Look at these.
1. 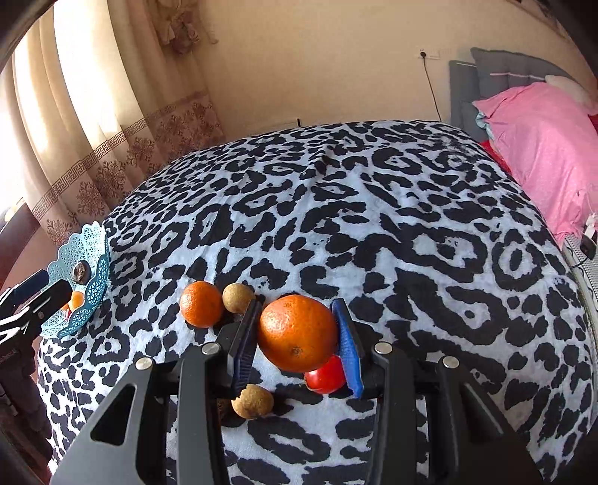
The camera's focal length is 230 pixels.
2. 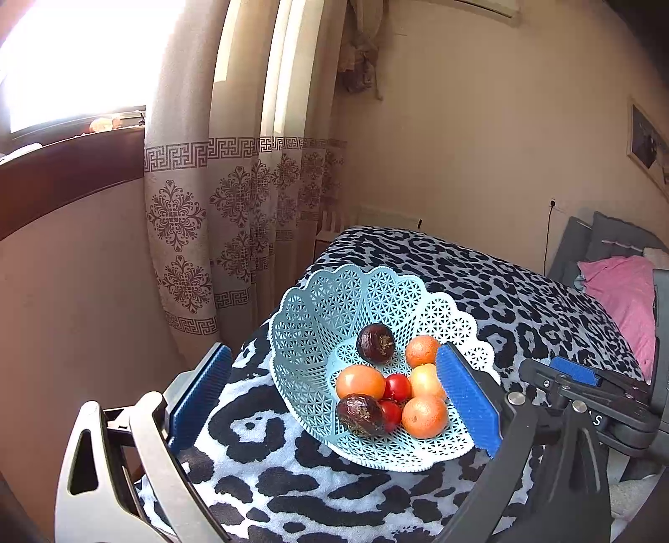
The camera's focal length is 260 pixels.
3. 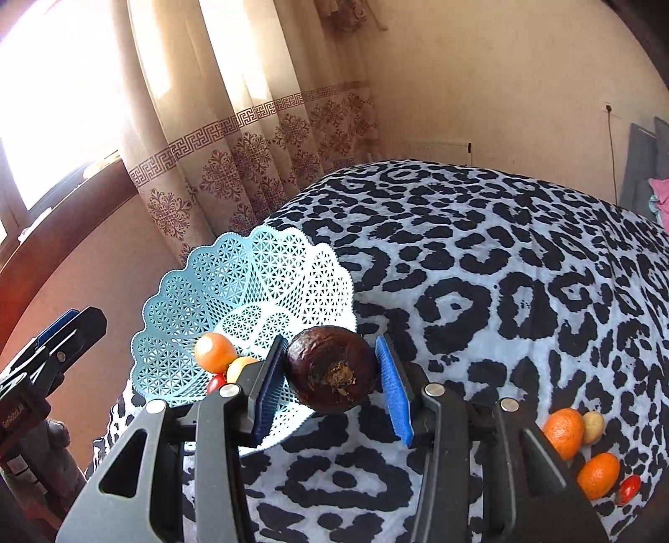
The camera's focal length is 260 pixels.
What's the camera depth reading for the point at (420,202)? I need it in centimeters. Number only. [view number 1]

22.3

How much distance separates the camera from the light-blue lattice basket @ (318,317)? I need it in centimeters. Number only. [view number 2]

26.1

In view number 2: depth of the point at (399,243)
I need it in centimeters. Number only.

49.8

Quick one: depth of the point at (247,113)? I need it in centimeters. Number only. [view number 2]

48.2

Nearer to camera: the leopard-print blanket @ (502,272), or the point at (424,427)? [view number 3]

point at (424,427)

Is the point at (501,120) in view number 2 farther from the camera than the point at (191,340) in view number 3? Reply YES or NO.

YES

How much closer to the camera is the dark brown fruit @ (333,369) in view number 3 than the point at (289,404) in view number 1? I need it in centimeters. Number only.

2.8

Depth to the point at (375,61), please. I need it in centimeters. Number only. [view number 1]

104.9

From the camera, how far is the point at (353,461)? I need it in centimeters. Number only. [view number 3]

14.5

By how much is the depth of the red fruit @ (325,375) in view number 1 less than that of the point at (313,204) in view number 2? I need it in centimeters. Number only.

123.0

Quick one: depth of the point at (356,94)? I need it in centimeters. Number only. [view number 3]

124.0

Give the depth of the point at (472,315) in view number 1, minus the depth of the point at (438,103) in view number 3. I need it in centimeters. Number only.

-100.4

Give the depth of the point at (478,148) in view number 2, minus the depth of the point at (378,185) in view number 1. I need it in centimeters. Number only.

104.5

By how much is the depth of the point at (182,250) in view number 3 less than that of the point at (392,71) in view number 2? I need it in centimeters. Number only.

65.0

